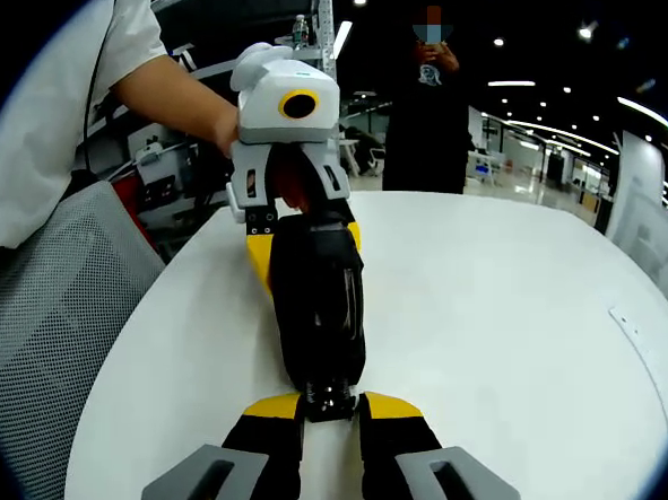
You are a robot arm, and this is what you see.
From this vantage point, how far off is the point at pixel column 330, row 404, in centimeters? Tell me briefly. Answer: Looks like 11 centimeters.
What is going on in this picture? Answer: In an office-like room, a hand-held gripper and the camera's own gripper are at either end of a black object over a white table, while a person in dark clothes stands behind it.
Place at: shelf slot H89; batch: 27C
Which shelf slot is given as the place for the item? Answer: H89
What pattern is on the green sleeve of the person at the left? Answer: The sleeve is white and plain, not green.
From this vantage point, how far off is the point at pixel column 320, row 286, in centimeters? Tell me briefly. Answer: About 11 centimeters.
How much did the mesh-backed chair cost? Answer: The photo can't show that.
